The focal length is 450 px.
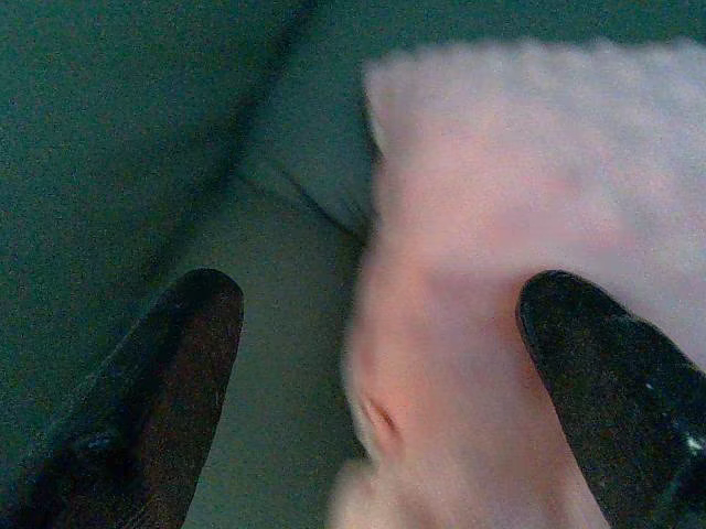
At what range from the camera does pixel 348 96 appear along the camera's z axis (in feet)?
0.795

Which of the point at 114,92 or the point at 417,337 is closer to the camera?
the point at 417,337

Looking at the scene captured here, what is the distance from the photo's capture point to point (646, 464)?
0.200 ft

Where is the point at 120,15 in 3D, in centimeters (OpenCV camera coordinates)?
(-9.5, -10.0, 17.8)

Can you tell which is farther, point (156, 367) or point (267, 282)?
point (267, 282)

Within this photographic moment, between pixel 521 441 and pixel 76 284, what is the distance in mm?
165

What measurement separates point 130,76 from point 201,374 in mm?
158

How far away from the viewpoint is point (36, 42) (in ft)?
0.515

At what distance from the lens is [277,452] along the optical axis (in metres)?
0.169

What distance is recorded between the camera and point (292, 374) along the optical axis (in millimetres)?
179

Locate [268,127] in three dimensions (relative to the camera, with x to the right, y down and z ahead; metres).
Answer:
(-0.049, -0.074, 0.243)

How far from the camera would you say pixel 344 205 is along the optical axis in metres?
0.213

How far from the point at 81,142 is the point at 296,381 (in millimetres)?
123

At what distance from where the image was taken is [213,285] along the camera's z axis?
0.091m

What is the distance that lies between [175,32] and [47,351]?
0.145 m

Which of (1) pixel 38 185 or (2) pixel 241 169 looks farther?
(2) pixel 241 169

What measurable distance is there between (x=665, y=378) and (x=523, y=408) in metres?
0.040

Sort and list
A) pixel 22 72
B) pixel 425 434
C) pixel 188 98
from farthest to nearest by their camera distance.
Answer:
pixel 188 98
pixel 22 72
pixel 425 434

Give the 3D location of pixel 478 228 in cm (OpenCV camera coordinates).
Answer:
(3.2, -1.0, 12.1)

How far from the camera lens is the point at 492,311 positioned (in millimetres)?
111

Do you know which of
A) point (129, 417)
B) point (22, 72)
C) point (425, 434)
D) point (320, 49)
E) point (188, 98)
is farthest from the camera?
point (320, 49)

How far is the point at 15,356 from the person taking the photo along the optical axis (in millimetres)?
157

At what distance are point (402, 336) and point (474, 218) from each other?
3.8cm
